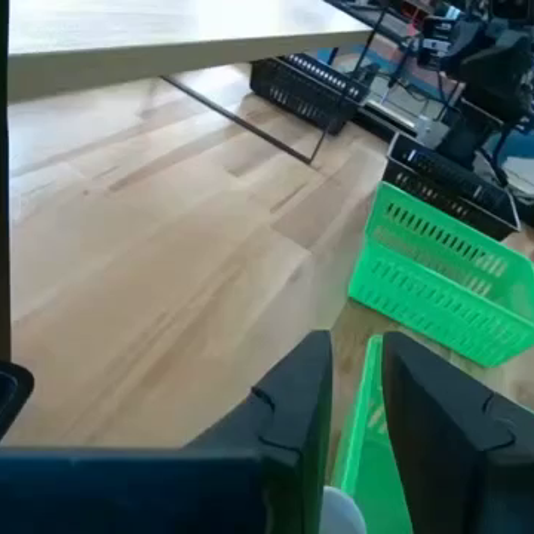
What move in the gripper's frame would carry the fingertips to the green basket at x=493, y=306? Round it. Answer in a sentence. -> The gripper should go 11 centimeters to the right, 8 centimeters down and 20 centimeters forward.
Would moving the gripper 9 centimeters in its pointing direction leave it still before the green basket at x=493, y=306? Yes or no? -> Yes.
